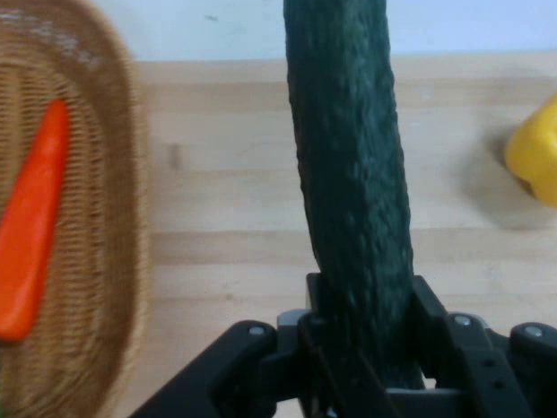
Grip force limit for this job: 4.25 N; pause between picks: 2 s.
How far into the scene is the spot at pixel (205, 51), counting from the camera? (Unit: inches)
16.9
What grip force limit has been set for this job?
4.25 N
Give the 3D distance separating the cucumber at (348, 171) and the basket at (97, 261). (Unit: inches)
11.4
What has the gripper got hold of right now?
a dark green cucumber
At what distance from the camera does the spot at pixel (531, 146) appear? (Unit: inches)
14.2
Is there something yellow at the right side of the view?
Yes, there is a yellow object at the right edge.
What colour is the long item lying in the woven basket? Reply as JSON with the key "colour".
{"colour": "orange"}
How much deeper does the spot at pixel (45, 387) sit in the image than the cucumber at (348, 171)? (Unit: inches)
8.9
